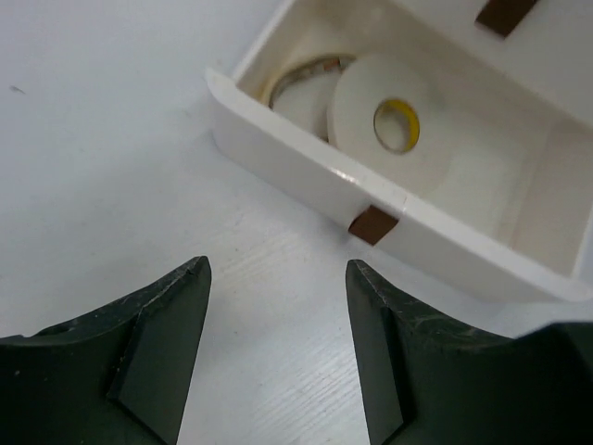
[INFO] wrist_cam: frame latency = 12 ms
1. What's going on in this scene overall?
Two black gripper fingers reach in from the bottom of the view over a pale, smooth surface. Ahead of them is an open white drawer with a small brown square on its front, holding a round white object with a yellow-ringed hole. Part of another white front with a brown patch shows at the top right.
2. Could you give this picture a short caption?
A black two-fingered gripper hovers before an open white drawer with a round white item inside.
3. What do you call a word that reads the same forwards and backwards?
A palindrome
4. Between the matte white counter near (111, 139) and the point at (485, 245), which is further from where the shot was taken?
the matte white counter near (111, 139)
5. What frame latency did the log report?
12 ms
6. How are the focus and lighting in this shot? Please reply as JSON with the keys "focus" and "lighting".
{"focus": "soft and slightly blurry", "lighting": "fairly even, with soft shadows"}
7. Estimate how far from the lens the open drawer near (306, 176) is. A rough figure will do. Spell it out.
twenty-four centimetres
